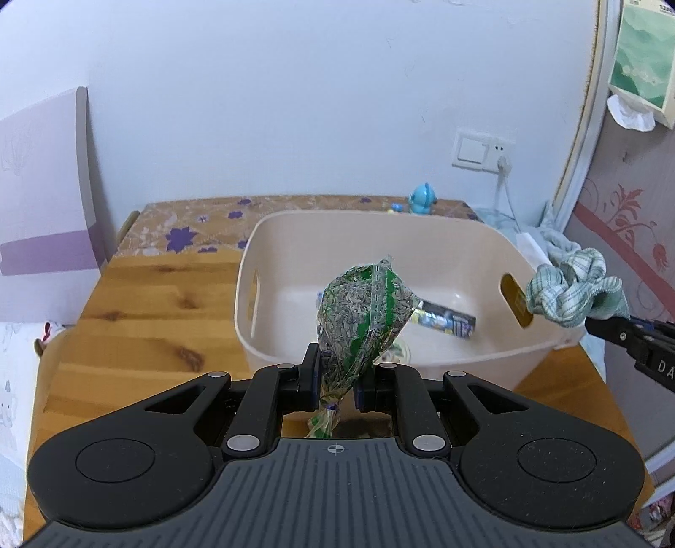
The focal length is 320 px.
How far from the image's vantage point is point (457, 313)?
368 millimetres

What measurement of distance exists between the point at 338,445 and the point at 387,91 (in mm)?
619

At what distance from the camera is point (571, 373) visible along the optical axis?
1.075 ft

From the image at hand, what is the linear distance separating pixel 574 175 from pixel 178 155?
99.3 centimetres

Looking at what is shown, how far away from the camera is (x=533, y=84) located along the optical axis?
1.733 feet

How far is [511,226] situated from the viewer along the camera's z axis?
65.9cm

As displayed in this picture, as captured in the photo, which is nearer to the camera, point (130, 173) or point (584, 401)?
point (584, 401)

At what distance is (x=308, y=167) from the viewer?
0.610 meters

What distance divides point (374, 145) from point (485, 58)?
0.324m

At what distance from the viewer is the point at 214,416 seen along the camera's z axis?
0.076 m

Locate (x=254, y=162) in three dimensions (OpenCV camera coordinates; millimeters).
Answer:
(-163, -225, 581)

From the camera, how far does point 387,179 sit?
65.4 centimetres

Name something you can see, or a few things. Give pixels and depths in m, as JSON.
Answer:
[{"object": "table", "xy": [139, 320], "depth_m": 0.345}, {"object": "bag", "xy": [365, 311], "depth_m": 0.109}, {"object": "bin", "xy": [463, 237], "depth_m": 0.375}]

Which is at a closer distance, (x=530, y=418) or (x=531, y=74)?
(x=530, y=418)

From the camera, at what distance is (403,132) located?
58.9cm

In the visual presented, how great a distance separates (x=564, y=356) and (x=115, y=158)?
87.7cm

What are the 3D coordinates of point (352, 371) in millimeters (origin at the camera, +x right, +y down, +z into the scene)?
(6, 35, 111)
